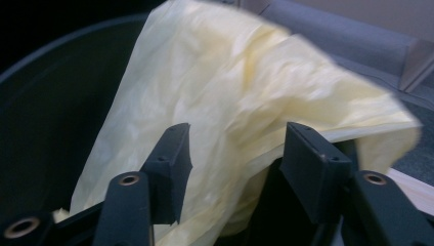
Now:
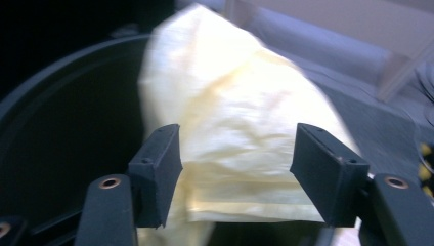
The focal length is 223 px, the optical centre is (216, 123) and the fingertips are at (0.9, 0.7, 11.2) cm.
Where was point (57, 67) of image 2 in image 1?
[40, 53]
